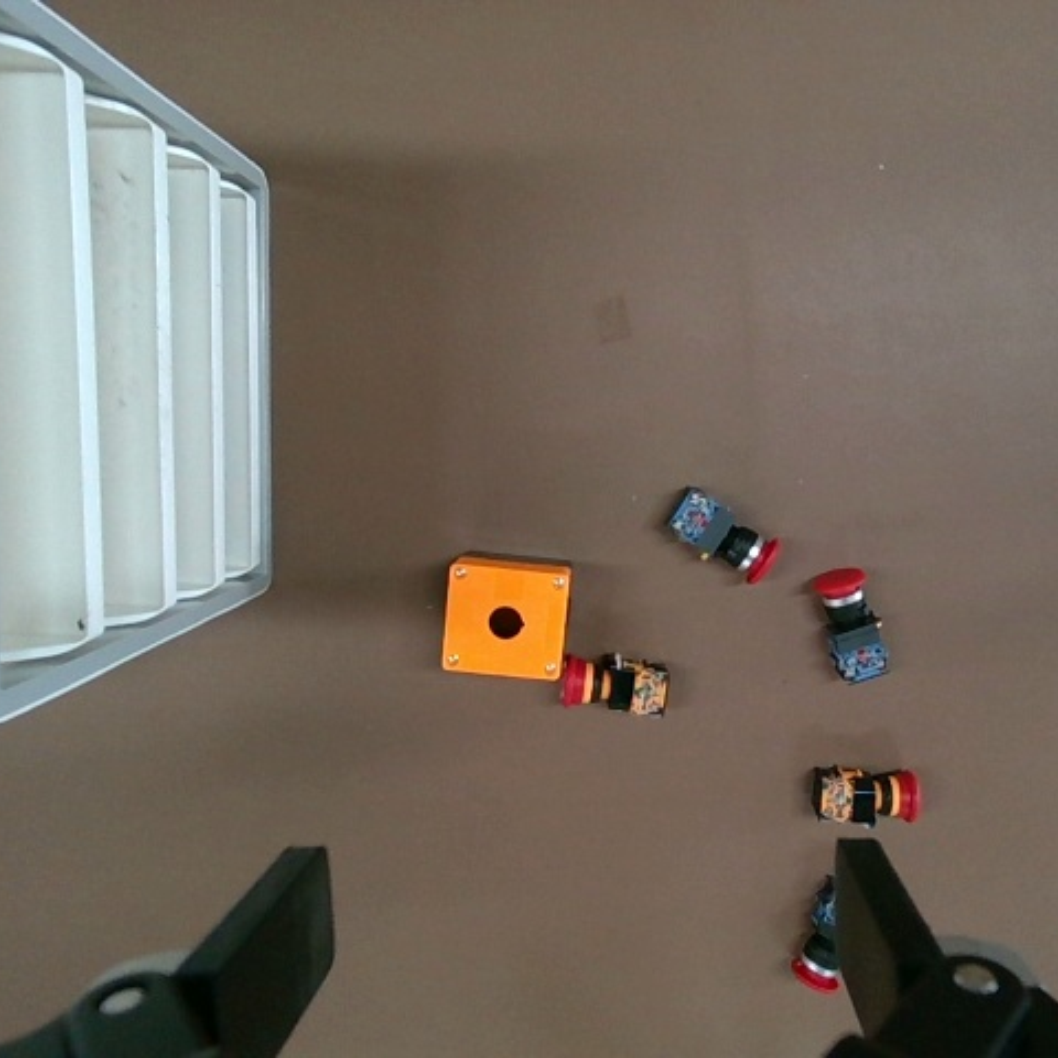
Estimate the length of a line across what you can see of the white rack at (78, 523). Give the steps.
Physical span ≈ 28.3 cm
Edge pixels: (100, 51), (100, 671)
Span in the image = 671 - 51 = 620 px
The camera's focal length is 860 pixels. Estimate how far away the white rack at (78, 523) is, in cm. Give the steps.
Depth = focal length * physical span / span in the image = 860 * 28.3 / 620 = 39.3 cm
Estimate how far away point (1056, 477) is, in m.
0.626
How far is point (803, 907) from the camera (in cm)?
66.0
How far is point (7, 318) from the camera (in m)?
0.368
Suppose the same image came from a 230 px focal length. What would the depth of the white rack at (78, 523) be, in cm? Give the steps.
Depth = focal length * physical span / span in the image = 230 * 28.3 / 620 = 10.5 cm
